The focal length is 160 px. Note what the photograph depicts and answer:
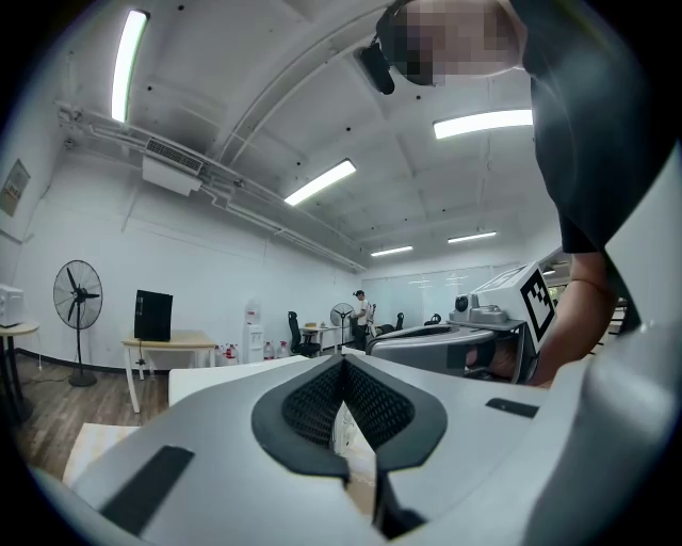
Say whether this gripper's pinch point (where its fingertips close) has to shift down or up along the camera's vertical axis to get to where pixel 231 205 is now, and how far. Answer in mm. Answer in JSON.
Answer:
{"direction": "up", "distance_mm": 1156}

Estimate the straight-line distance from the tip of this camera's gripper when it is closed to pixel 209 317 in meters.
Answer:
3.111

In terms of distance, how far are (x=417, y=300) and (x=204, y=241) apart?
5.533 metres

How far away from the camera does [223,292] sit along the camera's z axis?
8.039 ft

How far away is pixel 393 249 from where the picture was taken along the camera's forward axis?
4505mm

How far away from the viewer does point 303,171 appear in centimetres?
262.0

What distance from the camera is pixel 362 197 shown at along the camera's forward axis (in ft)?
11.374

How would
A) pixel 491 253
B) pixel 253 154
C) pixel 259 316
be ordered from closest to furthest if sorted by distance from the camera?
pixel 253 154 → pixel 259 316 → pixel 491 253

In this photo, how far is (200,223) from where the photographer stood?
2.191 meters

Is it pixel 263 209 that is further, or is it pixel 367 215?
pixel 367 215

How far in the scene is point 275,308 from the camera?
326.1 centimetres

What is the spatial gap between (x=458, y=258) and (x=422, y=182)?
109.39 inches

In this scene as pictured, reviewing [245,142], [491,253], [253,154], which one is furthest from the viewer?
[491,253]

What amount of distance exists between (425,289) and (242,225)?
5.163m

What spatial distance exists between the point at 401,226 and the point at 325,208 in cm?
219.3

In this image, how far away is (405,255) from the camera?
17.592 ft

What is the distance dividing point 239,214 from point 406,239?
4872 mm

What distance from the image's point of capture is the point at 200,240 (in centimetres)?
219.5

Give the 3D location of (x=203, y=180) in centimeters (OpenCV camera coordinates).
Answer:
(-209.0, -140.5, 178.0)

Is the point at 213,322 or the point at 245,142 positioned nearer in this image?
the point at 245,142

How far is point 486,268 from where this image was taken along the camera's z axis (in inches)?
148.70

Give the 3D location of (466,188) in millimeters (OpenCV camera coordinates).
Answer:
(2729, -1889, 2791)

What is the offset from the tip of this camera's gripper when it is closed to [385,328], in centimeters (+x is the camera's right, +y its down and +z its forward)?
(55.1, 66.0, 188.5)

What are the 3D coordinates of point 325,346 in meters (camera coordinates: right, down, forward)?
(-0.439, 1.926, 4.087)

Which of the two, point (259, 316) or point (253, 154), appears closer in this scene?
point (253, 154)

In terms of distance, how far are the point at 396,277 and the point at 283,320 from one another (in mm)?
3821

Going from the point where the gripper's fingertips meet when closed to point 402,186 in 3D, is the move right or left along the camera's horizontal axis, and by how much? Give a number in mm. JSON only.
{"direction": "right", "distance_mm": 1251}
